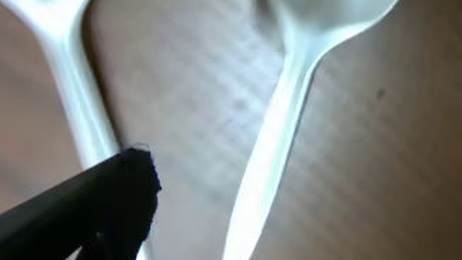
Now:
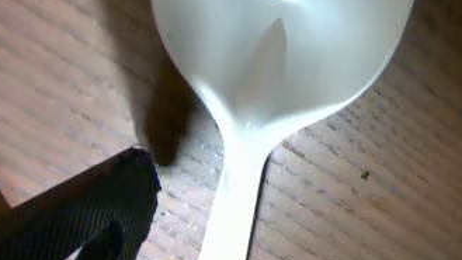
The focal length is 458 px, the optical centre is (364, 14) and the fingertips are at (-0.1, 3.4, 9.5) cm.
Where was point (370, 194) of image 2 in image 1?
[381, 112]
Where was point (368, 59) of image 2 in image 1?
out of view
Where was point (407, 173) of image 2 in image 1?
[411, 94]
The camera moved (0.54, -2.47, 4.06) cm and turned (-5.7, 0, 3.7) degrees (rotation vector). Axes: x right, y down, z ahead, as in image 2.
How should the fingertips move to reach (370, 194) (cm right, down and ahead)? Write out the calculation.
Match in image 1: (381, 112)
Lens distortion: small
Corrected for the turn = (381, 112) rotated by (5.7, 0, -3.7) degrees = (385, 64)
Parallax in y = 64 - 194 = -130 px
Pixels from centre = 64 - 14 = 50 px
Depth = (focal length × move down - pixels from centre × move ahead) / parallax = (458 × (-2.47) - 50 × 4.06) / (-130) = (-1131.26 - 203) / (-130) = -1334.26 / (-130) = 10.3 cm
Right of the camera = (x - centre x) × depth / focal length = (370 - 364) × 10.3 / 458 = 0.1 cm
Down from the camera = (y - centre y) × depth / focal length = (194 - 14) × 10.3 / 458 = 4.0 cm
Offset = (right, down, depth) - fingertips = (0.1, 4.0, 10.3) - (-0.1, 3.4, 9.5) = (0.2, 0.6, 0.8) cm
Between the fingers? yes
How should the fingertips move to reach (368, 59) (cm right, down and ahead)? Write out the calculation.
Match in image 1: out of view, so can't triangulate
Estimated depth ≈ 7.7 cm
Right of the camera = (x - centre x) × depth / focal length = (368 - 364) × 7.7 / 458 = 0.1 cm
Down from the camera = (y - centre y) × depth / focal length = (59 - 14) × 7.7 / 458 = 0.8 cm
Offset = (right, down, depth) - fingertips = (0.1, 0.8, 7.7) - (-0.1, 3.4, 9.5) = (0.2, -2.6, -1.8) cm
Between the fingers? no
